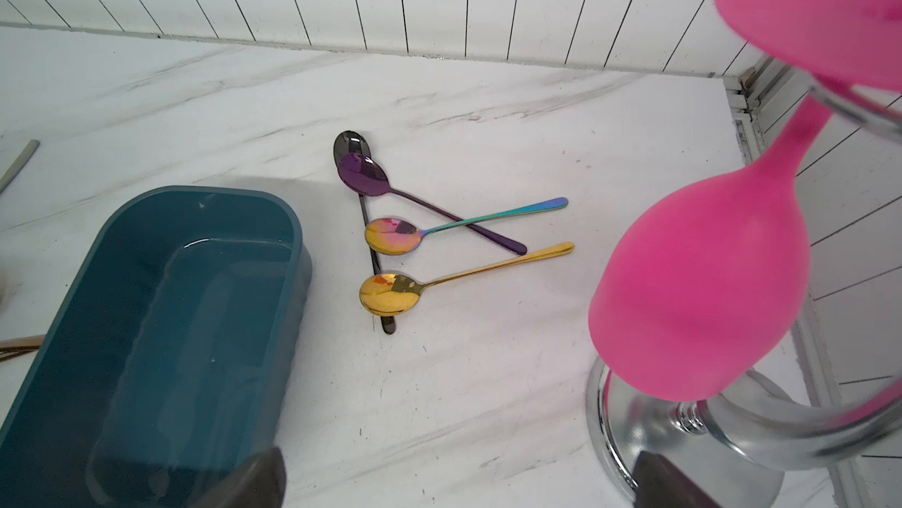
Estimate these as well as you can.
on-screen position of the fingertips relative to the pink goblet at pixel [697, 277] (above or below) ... below
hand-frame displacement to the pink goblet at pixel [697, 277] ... 0.09 meters right, 0.02 meters up and 0.07 meters forward
